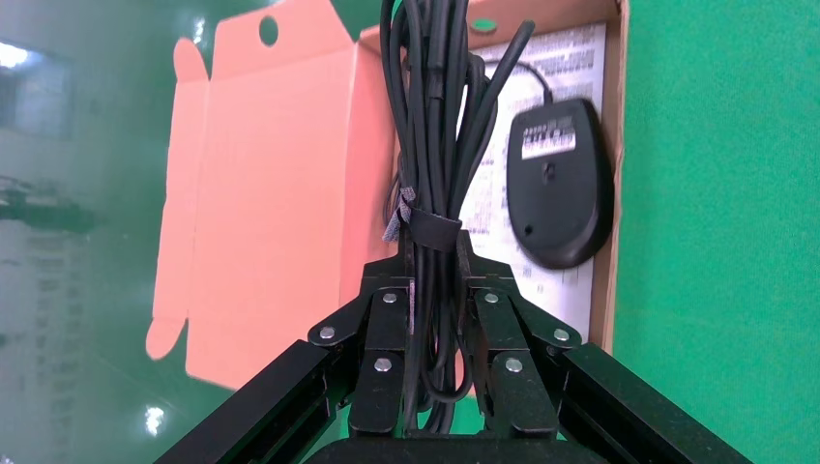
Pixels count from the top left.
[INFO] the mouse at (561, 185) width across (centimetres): 5.7
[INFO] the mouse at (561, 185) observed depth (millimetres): 226
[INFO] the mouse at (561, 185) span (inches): 3.6
